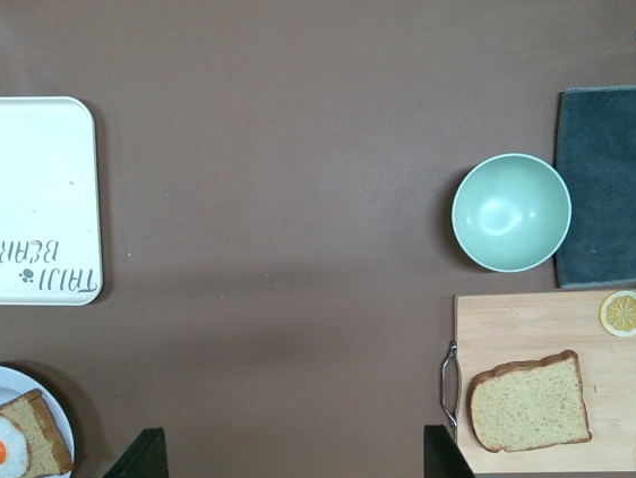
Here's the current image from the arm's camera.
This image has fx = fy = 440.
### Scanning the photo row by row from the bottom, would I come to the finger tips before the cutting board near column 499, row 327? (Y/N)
Y

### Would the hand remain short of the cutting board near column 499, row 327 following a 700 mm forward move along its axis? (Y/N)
N

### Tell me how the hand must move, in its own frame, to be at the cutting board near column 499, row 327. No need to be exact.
right 23 cm; down 5 cm; forward 38 cm

